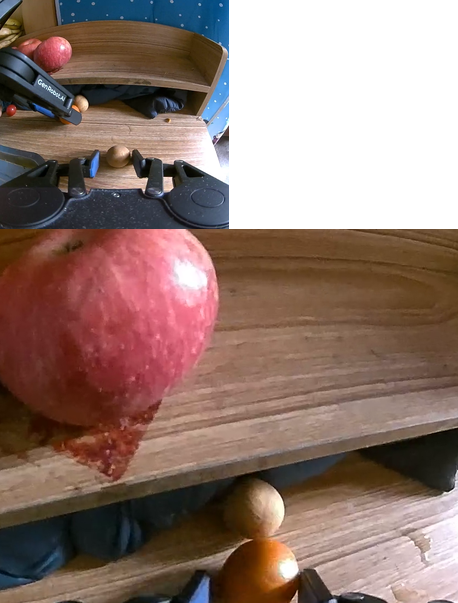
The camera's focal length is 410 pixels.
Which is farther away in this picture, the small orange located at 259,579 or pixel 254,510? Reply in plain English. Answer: pixel 254,510
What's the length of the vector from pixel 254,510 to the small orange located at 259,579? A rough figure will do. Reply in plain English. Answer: roughly 0.03 m
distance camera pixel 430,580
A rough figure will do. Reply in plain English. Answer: The depth is 0.18 m.
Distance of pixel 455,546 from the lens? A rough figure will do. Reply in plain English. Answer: About 0.19 m from the camera.
